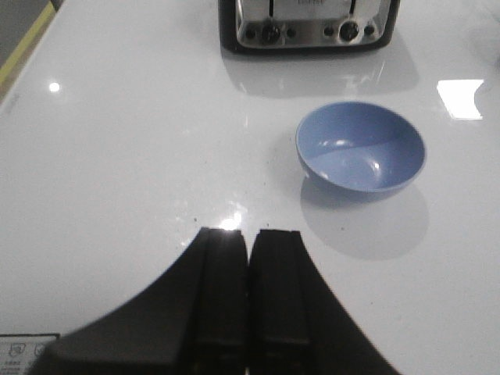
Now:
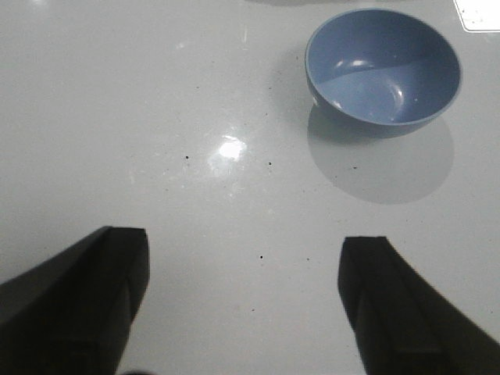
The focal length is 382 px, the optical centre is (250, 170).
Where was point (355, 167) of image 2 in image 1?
[342, 229]
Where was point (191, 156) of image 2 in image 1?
[198, 219]
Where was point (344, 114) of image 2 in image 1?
[330, 183]
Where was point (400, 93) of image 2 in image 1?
[377, 166]
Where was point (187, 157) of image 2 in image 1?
[195, 219]
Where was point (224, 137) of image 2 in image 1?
[228, 203]
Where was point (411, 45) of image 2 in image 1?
[383, 128]
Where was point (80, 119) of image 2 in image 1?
[103, 188]
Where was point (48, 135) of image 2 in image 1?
[74, 201]
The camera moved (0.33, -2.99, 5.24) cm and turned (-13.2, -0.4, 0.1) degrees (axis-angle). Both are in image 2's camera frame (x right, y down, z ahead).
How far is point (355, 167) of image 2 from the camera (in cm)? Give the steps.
Same point in image 1: (342, 229)
Lens distortion: small
Corrected for the turn = (342, 229) rotated by (13.2, 0.4, -0.1) degrees = (344, 140)
Parallax in y = 140 − 167 = -27 px
Pixels from centre = 140 − 170 = -30 px
Depth = (focal length × move down − pixels from centre × move ahead) ÷ parallax = (382 × (-2.99) − (-30) × 5.24) ÷ (-27) = (-1142.18 − (-157.2)) ÷ (-27) = -984.98 ÷ (-27) = 36.5 cm
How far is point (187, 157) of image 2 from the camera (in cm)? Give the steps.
Same point in image 1: (195, 219)
Lens distortion: small
Corrected for the turn = (195, 219) rotated by (13.2, 0.4, -0.1) degrees = (198, 131)
Parallax in y = 131 − 157 = -26 px
Pixels from centre = 131 − 170 = -39 px
Depth = (focal length × move down − pixels from centre × move ahead) ÷ parallax = (382 × (-2.99) − (-39) × 5.24) ÷ (-26) = (-1142.18 − (-204.36)) ÷ (-26) = -937.82 ÷ (-26) = 36.1 cm
